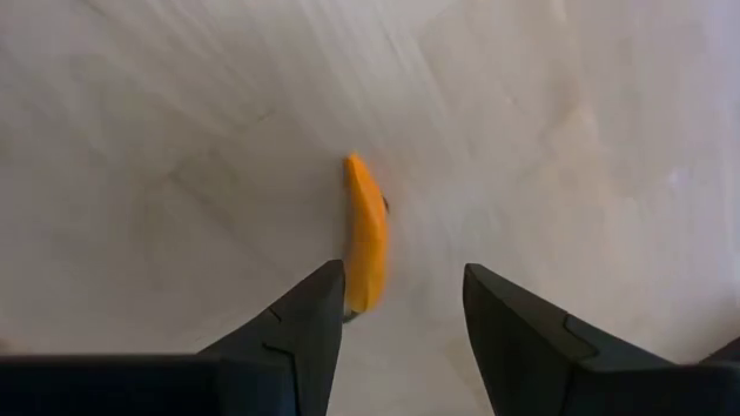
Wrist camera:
In camera coordinates, point (254, 186) has a depth of 11.8 cm.
When point (246, 121) and point (688, 247) are compared by distance to the camera, the closer is point (246, 121).
Going straight from point (314, 182) to point (246, 121) covers 2.7 cm.
